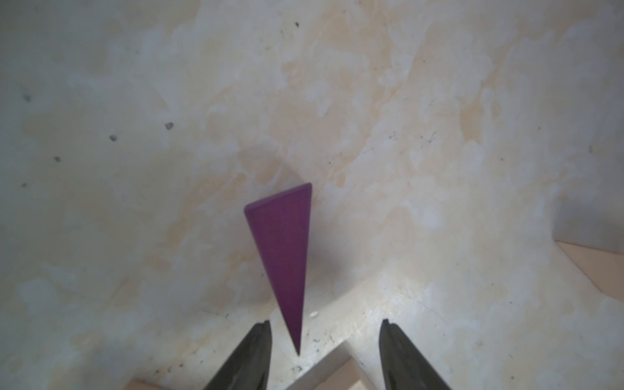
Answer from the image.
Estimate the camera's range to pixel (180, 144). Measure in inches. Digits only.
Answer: 3.7
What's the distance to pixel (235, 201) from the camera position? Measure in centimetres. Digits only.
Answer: 9.8
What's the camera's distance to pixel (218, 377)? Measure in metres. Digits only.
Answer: 0.063
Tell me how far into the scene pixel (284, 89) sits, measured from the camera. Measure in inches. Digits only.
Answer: 3.8
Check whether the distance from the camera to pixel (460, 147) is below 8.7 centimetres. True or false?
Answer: False
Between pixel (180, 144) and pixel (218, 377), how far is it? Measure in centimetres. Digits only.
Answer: 8.2
